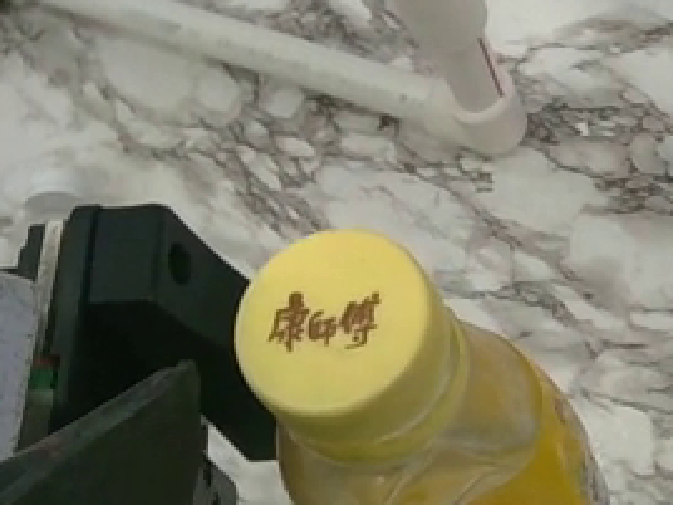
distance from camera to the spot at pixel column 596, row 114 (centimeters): 49.8
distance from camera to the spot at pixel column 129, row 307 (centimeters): 19.8
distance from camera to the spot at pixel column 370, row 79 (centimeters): 52.3
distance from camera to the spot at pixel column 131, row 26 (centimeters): 60.9
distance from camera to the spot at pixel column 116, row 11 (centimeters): 60.9
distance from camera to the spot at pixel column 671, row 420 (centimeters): 43.4
